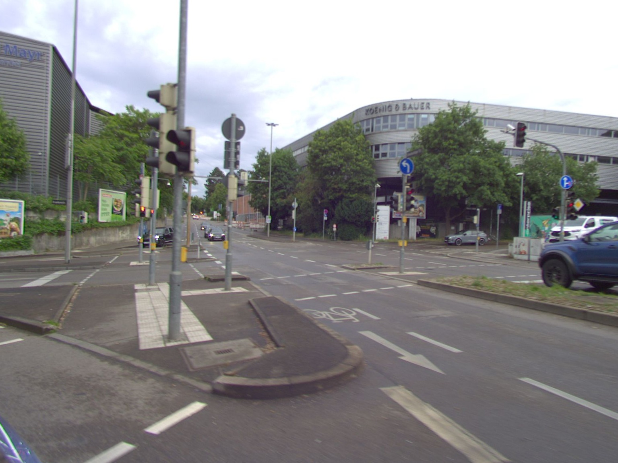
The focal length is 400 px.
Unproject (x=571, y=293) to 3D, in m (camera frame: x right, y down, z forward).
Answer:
(5.55, 1.26, 8.28)

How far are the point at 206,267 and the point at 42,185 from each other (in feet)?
81.6

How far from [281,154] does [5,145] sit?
4476 centimetres

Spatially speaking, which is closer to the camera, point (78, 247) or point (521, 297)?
point (521, 297)

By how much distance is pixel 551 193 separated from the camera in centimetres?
4380

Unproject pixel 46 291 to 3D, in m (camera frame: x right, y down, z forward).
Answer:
(-6.94, 1.55, 10.88)

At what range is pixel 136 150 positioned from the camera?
45.9 m

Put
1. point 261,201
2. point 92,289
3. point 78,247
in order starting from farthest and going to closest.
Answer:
point 261,201 > point 78,247 > point 92,289

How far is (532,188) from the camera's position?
46061 millimetres

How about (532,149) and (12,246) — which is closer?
(12,246)

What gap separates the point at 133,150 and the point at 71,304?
132ft

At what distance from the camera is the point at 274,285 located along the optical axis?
1158 centimetres

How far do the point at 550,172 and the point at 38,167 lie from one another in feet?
169

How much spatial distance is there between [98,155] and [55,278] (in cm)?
2299

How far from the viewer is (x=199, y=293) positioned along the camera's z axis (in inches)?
403

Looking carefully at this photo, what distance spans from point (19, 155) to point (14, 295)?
26589mm

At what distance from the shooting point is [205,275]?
50.1 ft

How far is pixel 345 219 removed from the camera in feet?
155

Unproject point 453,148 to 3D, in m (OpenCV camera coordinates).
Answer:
(15.80, -8.79, 43.17)

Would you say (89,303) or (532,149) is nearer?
(89,303)

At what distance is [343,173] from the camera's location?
52225 mm

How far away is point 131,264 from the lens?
2154 cm

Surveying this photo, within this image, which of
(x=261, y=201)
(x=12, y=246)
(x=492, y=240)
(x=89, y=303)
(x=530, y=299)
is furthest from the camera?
(x=261, y=201)
